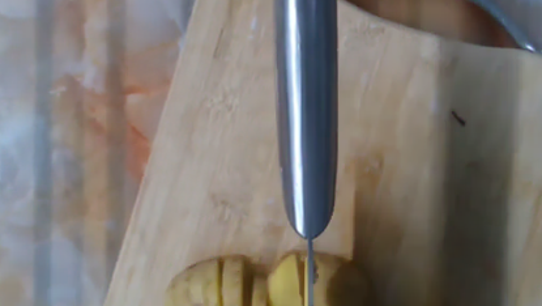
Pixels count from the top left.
Checking: how far is the potatoes at (x=214, y=297) from my camera right now?
1: 13.2 cm
2: 6.2 cm
3: 28.3 cm
3
Which lies at a shorter distance from the camera: the surface at (x=82, y=143) or the surface at (x=530, y=107)?
1: the surface at (x=82, y=143)
2: the surface at (x=530, y=107)
2
farther from camera: the surface at (x=479, y=300) or the surface at (x=72, y=58)?
1: the surface at (x=72, y=58)
2: the surface at (x=479, y=300)
1
How far does the camera sit from the surface at (x=438, y=119)?
1: 29.0 cm
2: 14.6 cm
3: 3.7 cm
4: 7.4 cm
1
